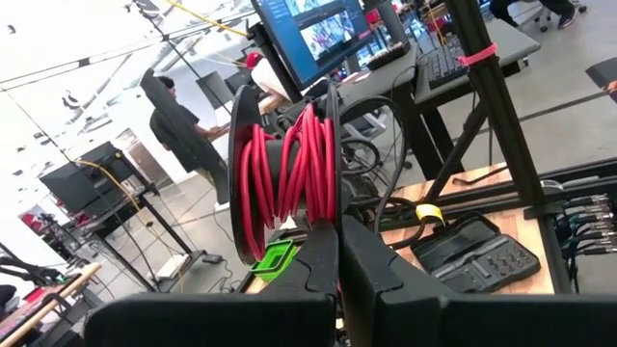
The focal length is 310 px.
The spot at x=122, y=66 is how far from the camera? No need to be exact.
3.9m
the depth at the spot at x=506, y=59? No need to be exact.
0.9m
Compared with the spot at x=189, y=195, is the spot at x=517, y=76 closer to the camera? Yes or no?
yes
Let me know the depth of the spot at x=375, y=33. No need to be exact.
1.5m
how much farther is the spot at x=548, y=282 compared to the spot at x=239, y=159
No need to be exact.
0.4m
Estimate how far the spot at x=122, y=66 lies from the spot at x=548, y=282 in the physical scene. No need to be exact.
4.7m
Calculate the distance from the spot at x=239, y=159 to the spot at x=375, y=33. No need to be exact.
1.6m
